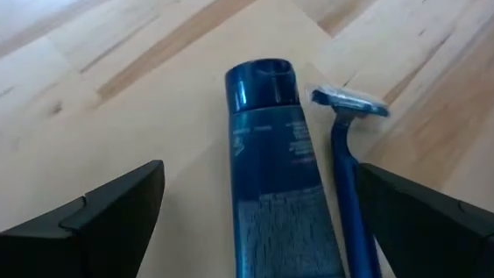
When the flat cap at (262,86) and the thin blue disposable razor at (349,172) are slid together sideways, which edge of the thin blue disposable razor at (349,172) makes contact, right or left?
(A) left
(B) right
A

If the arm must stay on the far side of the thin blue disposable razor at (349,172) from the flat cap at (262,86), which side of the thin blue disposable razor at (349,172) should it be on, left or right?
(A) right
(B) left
A

